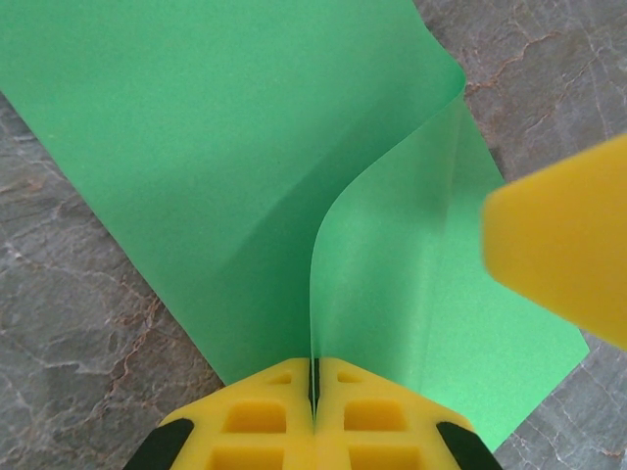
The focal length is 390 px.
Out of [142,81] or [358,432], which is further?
[142,81]

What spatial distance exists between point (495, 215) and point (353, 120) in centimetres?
4.5

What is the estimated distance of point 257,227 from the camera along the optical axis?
3.52 inches

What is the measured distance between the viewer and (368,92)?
9.7 centimetres

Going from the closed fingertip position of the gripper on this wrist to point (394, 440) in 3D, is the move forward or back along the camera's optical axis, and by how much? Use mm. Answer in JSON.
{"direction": "back", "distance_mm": 36}

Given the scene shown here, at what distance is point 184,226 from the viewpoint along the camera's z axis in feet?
0.277

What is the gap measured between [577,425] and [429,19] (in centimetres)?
13.5

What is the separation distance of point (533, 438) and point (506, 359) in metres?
0.029

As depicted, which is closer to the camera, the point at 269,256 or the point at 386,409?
the point at 386,409

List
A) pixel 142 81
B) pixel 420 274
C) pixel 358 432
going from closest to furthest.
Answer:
pixel 358 432 → pixel 142 81 → pixel 420 274

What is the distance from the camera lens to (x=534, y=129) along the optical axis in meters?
0.116

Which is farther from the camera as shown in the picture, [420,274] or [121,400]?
[420,274]

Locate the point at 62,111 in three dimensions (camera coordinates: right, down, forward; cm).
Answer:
(-4.9, -2.5, 7.6)

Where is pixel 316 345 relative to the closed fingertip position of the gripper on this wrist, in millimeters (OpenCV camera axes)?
(1, -8, 2)

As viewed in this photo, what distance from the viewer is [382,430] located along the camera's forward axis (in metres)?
0.072

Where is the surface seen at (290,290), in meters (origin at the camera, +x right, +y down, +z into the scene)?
(-0.004, 0.013, 0.092)

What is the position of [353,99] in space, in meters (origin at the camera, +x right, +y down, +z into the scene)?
(0.011, -0.034, 0.096)

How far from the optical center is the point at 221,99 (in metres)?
0.086

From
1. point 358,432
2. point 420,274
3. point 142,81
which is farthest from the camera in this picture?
point 420,274

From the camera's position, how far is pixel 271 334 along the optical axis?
9.1cm

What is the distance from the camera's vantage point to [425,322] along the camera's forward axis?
10.5 cm

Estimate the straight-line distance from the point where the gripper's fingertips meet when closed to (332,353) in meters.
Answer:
0.008

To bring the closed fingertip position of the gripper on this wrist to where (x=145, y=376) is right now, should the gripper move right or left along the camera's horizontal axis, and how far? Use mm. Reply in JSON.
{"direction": "left", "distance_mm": 37}

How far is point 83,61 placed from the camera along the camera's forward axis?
0.077 meters

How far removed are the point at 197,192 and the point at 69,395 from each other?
0.050 meters

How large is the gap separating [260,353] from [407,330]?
0.040 m

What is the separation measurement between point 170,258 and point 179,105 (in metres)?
0.033
